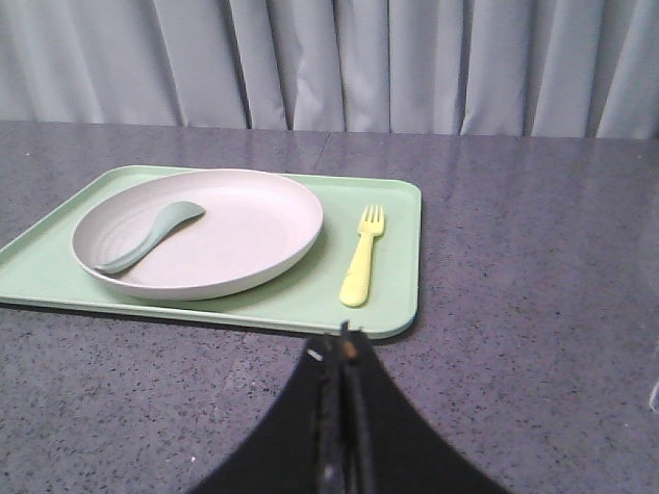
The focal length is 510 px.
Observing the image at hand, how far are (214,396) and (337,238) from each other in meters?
0.212

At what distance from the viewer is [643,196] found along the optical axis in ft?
1.886

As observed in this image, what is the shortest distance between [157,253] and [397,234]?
0.228 meters

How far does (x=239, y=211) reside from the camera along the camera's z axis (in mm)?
546

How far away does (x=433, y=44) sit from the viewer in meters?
0.707

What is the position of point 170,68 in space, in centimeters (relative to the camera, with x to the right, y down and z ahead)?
(-24.0, -27.0, 77.2)

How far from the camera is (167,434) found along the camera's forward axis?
0.312m

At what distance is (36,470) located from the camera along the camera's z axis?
11.52 inches

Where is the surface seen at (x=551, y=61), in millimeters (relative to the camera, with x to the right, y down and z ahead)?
(296, -248, 686)

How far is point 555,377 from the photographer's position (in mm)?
347

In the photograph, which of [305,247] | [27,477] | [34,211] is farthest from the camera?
[34,211]

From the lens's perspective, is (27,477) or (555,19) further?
(555,19)

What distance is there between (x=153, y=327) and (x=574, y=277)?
34.9cm

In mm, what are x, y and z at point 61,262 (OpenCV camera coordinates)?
(-245, 14, 472)

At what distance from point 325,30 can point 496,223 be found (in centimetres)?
37.7

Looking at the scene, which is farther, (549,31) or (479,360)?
(549,31)

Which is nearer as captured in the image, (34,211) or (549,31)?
(34,211)

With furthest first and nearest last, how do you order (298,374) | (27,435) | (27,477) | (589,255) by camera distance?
(589,255) → (27,435) → (27,477) → (298,374)

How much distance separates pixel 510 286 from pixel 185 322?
26.7cm

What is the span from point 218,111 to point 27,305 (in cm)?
46.5

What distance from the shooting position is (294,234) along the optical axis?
1.660 feet

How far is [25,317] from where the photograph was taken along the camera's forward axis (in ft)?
1.343

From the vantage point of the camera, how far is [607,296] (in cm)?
41.8
